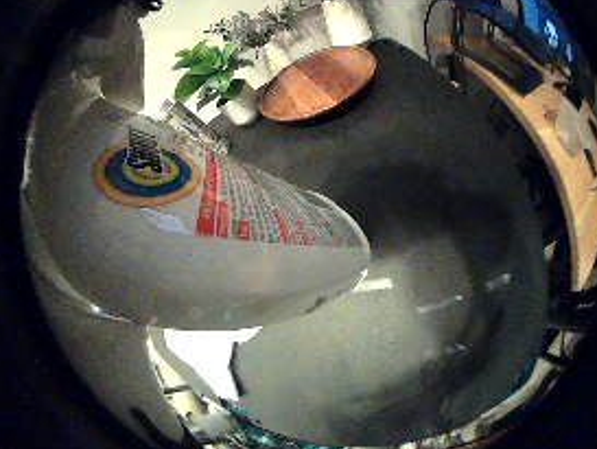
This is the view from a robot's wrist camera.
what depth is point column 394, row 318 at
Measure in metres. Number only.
0.153
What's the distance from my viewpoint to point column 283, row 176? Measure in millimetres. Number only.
266
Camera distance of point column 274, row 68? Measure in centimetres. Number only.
30.5
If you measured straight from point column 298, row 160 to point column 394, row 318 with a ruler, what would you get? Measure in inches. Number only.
10.3
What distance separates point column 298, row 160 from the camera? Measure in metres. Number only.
0.259
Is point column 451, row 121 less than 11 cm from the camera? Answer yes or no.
no
